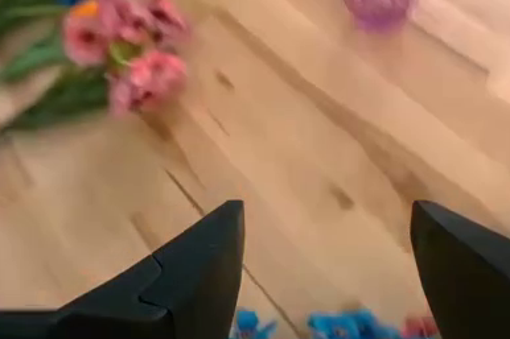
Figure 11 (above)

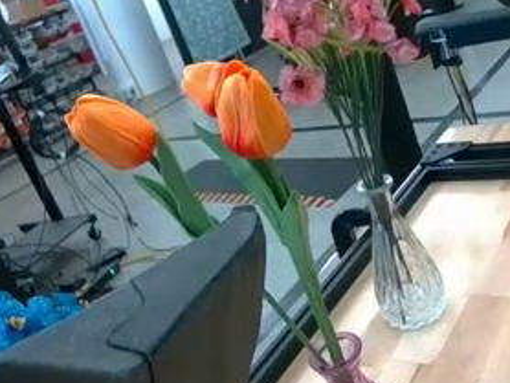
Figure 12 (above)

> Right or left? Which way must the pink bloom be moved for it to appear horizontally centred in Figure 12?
Left
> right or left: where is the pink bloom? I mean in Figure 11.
Left
